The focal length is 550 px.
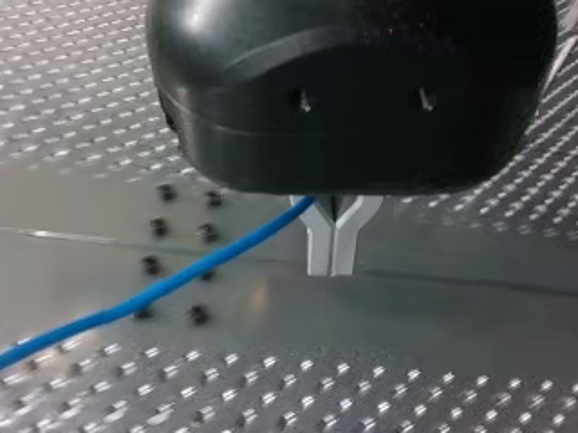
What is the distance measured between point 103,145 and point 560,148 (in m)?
0.381

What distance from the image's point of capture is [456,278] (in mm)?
353

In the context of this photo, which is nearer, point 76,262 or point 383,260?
point 76,262

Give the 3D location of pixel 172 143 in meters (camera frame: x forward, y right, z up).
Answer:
(0.394, -0.083, 0.052)

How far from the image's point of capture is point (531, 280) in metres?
0.365

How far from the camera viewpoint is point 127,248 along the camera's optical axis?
319 millimetres

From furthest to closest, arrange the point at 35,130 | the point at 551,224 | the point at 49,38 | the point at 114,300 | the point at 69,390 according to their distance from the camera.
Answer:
the point at 49,38, the point at 551,224, the point at 35,130, the point at 114,300, the point at 69,390

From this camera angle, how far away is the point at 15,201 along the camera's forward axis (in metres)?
0.327

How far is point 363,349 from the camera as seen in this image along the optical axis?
30.1 centimetres

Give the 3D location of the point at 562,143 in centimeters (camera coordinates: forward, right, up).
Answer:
(49.2, 24.4, 6.5)

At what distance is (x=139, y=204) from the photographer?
1.129ft

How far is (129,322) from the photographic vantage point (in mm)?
285

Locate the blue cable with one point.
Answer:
[109, 313]

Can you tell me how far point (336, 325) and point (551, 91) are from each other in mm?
393

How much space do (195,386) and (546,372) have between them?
200 mm

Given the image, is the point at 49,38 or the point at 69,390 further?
the point at 49,38

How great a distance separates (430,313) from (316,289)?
70 millimetres

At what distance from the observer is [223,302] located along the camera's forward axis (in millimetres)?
305
